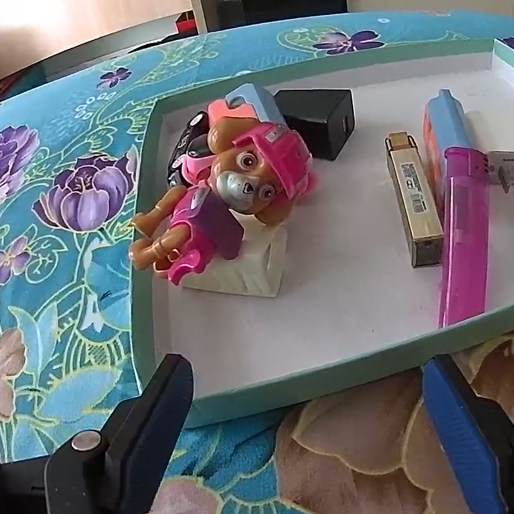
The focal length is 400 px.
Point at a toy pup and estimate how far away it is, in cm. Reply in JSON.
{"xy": [257, 174], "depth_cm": 15.0}
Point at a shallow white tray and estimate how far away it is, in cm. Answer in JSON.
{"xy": [352, 316], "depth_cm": 17.2}
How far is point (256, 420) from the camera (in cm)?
14.7
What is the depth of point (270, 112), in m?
0.211
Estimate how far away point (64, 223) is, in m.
0.242
